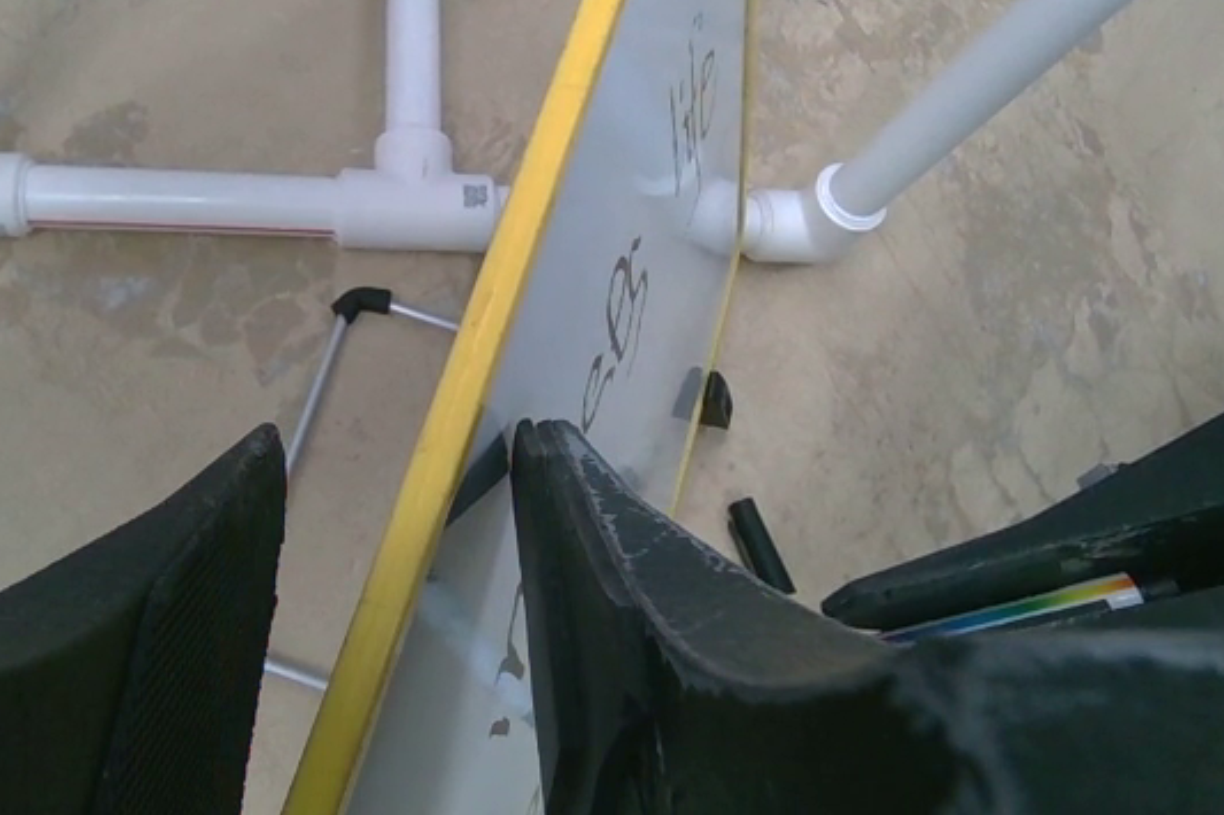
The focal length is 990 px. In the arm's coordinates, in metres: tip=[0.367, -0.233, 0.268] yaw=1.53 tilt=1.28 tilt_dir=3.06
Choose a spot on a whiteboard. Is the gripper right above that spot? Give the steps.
Whiteboard: pixel (458, 774)
Spot straight below the gripper: (417, 438)
Error right in the image ≈ 0.012 m
Error up in the image ≈ -0.047 m
Image right, in the arm's axes = (cos(yaw), sin(yaw)) = (cos(1.53), sin(1.53)) = (0.041, 0.999)
Image up, in the arm's axes = (-sin(yaw), cos(yaw)) = (-0.999, 0.041)
Move = error right × image right + error up × image up = 0.012 × (0.041, 0.999) + (-0.047) × (-0.999, 0.041) = (0.047, 0.010) m
Goal = tip + move = (0.367, -0.233) + (0.047, 0.010) = (0.414, -0.223) m
Length of the move = √(0.047² + 0.010²) = 0.048 m
Lined up (within 0.02 m)? 0.048 ≥ 0.02, so no
